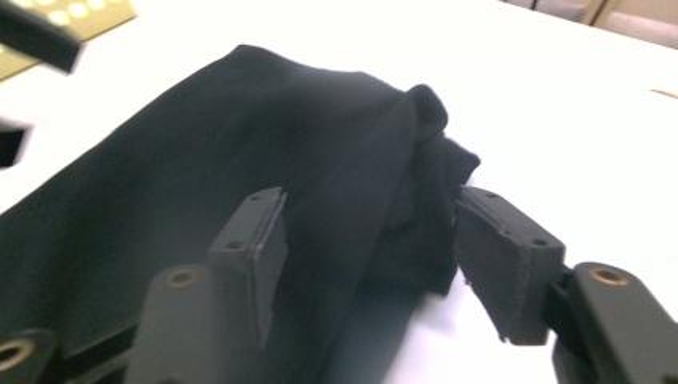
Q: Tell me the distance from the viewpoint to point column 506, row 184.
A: 7.1 inches
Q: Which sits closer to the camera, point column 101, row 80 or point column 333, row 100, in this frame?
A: point column 333, row 100
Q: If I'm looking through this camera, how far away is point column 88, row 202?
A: 6.4 inches
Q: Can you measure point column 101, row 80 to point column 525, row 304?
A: 11.4 inches
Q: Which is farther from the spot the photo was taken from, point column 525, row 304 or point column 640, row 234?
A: point column 640, row 234
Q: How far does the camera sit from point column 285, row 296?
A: 4.8 inches
